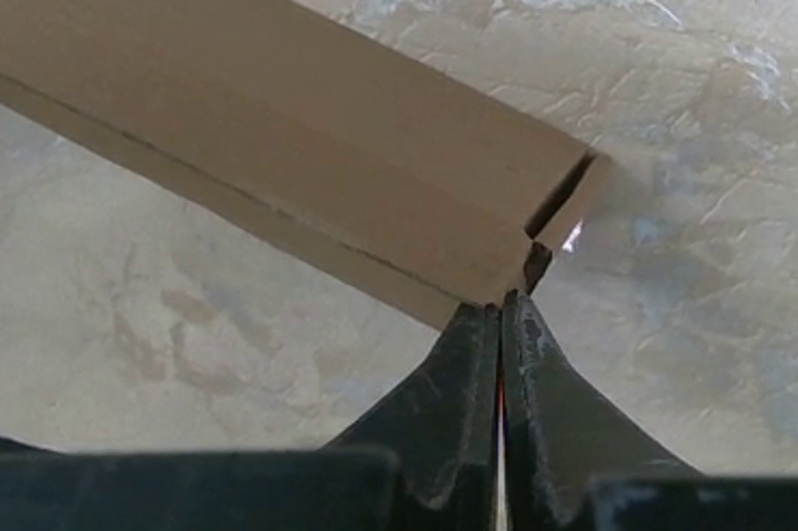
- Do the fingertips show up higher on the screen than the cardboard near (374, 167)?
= no
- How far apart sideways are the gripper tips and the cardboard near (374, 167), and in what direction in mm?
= left by 25
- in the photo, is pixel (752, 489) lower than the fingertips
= yes
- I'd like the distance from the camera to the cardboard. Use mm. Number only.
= 169
